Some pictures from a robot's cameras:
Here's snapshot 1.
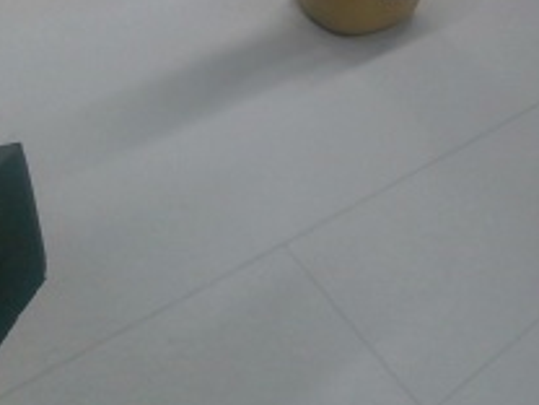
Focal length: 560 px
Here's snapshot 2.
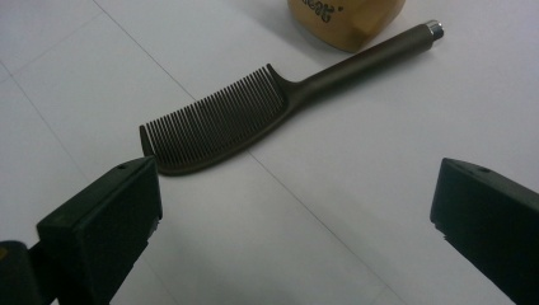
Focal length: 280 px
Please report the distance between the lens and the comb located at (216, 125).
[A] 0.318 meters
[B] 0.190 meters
B
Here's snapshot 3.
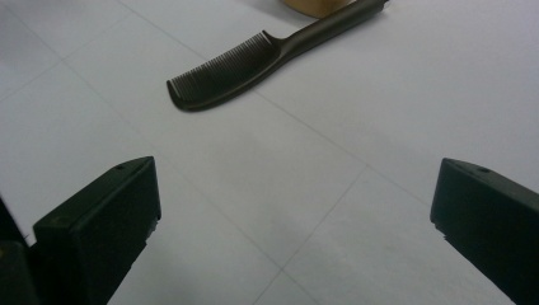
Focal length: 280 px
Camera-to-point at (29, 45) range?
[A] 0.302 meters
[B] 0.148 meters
A
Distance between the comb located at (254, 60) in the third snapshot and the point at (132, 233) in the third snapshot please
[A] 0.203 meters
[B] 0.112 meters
A
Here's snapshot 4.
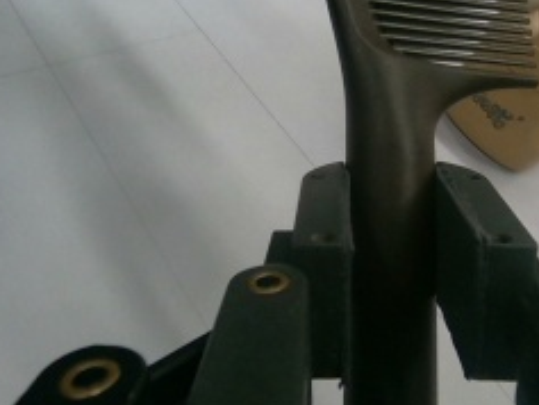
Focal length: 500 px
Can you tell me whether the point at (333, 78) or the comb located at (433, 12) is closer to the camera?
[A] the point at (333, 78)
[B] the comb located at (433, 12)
B
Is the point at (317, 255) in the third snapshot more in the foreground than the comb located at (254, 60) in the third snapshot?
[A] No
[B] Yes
B
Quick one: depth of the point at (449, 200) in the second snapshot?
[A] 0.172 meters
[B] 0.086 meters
B
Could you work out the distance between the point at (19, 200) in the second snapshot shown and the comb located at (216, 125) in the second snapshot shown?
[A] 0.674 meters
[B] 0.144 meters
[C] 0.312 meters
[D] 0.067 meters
B
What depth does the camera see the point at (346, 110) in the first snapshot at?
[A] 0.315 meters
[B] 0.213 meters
A
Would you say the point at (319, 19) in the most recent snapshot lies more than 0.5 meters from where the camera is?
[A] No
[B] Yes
A
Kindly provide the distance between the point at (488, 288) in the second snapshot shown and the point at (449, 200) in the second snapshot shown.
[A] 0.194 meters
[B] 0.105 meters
B
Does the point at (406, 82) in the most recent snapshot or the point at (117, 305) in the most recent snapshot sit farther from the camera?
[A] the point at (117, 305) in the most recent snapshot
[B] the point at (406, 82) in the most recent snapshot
A
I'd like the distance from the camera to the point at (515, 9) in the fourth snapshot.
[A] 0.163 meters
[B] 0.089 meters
B
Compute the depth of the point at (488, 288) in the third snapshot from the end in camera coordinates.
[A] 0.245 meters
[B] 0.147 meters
B
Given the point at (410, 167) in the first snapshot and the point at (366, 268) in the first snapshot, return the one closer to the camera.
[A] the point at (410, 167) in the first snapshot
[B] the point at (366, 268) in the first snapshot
B
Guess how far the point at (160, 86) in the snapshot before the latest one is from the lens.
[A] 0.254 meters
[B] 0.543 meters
A
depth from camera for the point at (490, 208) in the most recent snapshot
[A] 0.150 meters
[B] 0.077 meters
B
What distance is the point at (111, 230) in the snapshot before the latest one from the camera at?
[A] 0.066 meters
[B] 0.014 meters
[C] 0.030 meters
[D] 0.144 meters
A
